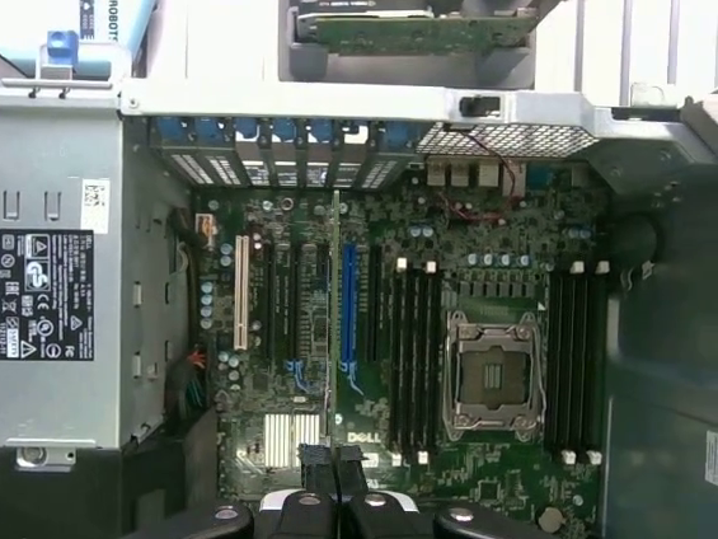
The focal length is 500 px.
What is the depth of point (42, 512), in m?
0.24
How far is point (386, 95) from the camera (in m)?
0.24
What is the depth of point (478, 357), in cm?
39.1
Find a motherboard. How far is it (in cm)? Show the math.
Location: (397, 322)
Endpoints: (200, 339), (593, 352)
Span in the image = √((593 - 200)² + (352 - 339)²) = 393 px
True span ≈ 30.8 cm
Distance from the camera = focal length · true span / span in the image = 500 · 30.8 / 393 = 39.2 cm
